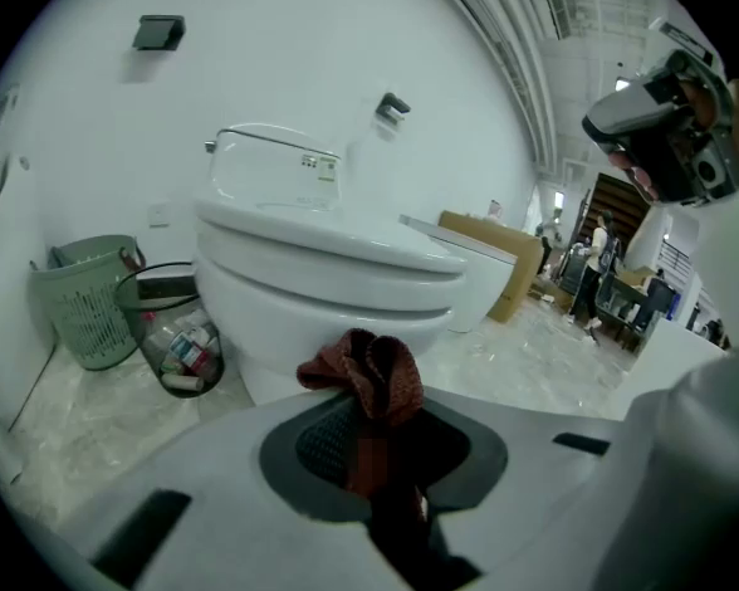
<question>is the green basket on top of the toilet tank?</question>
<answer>no, it's on the floor by the wall.</answer>
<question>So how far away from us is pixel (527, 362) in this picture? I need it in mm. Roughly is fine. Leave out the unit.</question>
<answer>808</answer>
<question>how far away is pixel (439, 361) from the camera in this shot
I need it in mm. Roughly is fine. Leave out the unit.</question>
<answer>725</answer>
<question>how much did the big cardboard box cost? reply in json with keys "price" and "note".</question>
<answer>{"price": null, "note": "can't tell the price from a photo"}</answer>
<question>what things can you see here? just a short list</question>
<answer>toilet, reddish cloth, green basket, trash bin, cardboard box, robot parts, a person in the back</answer>
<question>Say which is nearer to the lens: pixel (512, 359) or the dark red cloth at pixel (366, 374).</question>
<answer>dark red cloth at pixel (366, 374)</answer>
